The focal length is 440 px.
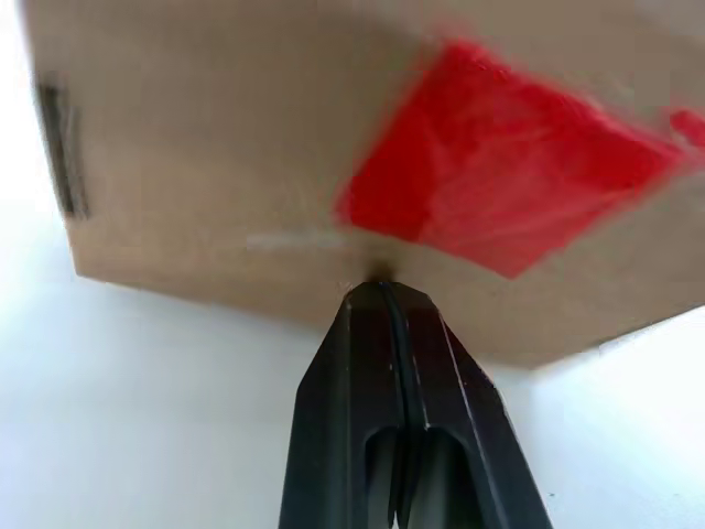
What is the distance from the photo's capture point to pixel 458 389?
0.203 ft

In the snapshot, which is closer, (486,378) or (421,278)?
(486,378)

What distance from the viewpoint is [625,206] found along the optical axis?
6.9cm

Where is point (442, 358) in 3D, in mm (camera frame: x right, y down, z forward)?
(14, 14, 66)

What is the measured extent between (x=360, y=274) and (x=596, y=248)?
0.044m

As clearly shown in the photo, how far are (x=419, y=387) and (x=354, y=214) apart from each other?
0.030m

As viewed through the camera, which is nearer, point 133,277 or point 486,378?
point 486,378

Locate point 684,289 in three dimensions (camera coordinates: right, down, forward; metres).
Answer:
(0.068, 0.005, 0.087)

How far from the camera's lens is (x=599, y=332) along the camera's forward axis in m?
0.106

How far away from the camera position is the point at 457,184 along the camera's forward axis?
2.63 inches

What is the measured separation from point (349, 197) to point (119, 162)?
1.40 inches

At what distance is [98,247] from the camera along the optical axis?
3.30 inches

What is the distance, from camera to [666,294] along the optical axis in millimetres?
89

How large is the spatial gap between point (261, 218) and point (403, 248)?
2.6 centimetres

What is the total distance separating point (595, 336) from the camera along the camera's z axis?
0.108 m

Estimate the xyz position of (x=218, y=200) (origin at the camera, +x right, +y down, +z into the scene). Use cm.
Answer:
(-2.2, -1.1, 7.1)

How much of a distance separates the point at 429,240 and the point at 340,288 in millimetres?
23

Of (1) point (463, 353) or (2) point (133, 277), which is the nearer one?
(1) point (463, 353)

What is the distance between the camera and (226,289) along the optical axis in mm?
95

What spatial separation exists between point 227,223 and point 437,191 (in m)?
0.036

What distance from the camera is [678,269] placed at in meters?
0.082
